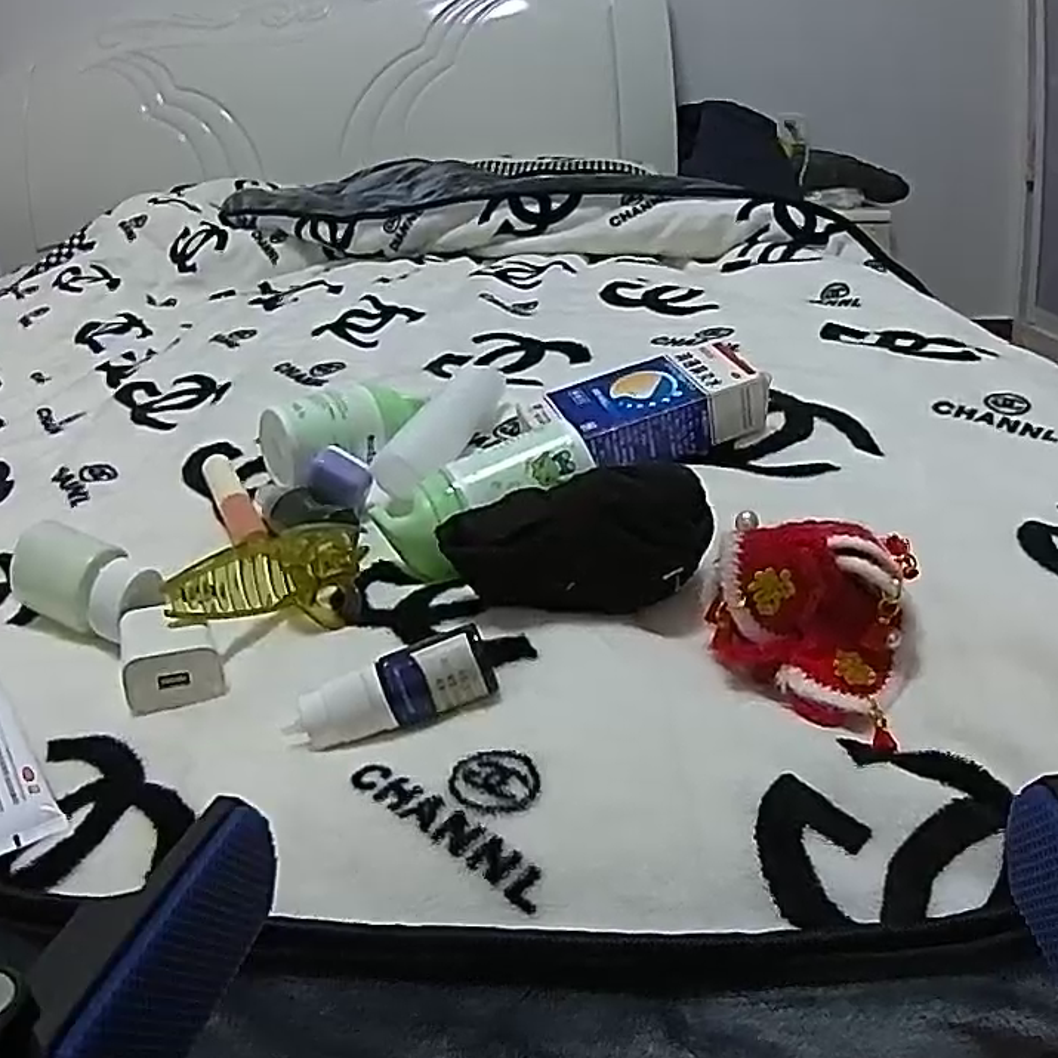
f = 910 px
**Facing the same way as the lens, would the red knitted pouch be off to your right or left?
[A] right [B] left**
[A]

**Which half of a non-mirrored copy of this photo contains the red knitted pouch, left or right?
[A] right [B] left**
[A]

